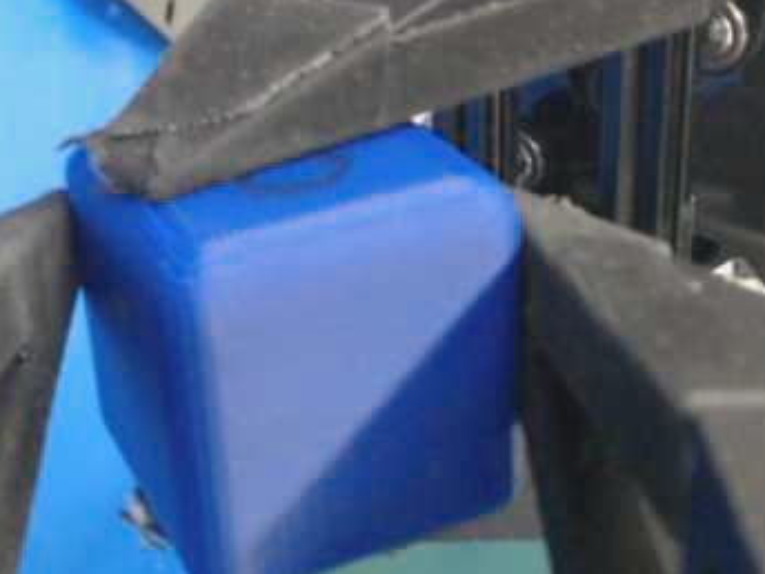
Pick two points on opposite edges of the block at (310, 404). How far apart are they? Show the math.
True size ≈ 3.9 cm
Endpoints: (289, 162), (326, 570)
Size in the image = sqrt((326 - 289)^2 + (570 - 162)^2) = 410 px
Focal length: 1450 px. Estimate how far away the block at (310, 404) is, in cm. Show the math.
Distance = focal length * true size / size in the image = 1450 * 3.9 / 410 = 13.8 cm
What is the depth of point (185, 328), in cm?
12.4
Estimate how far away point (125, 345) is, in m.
0.140
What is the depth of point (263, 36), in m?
0.153
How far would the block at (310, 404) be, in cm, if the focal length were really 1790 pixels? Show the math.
Distance = focal length * true size / size in the image = 1790 * 3.9 / 410 = 17.0 cm
